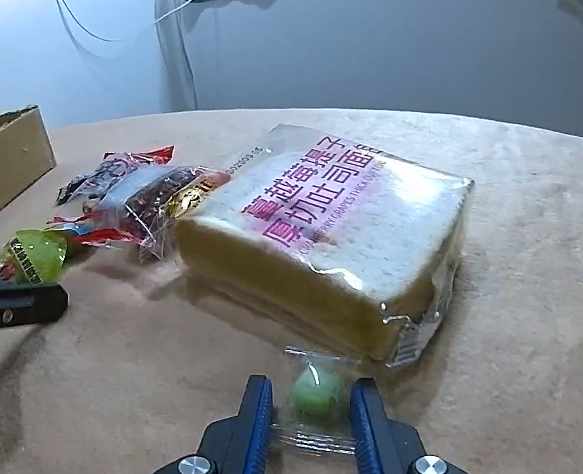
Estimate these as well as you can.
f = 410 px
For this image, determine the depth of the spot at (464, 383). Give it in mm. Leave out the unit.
123
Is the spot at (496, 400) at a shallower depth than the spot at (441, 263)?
Yes
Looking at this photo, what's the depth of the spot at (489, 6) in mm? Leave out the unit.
578
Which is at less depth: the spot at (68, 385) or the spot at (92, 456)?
spot at (92, 456)
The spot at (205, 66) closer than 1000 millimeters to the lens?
Yes
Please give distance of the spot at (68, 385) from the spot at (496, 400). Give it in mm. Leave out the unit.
159
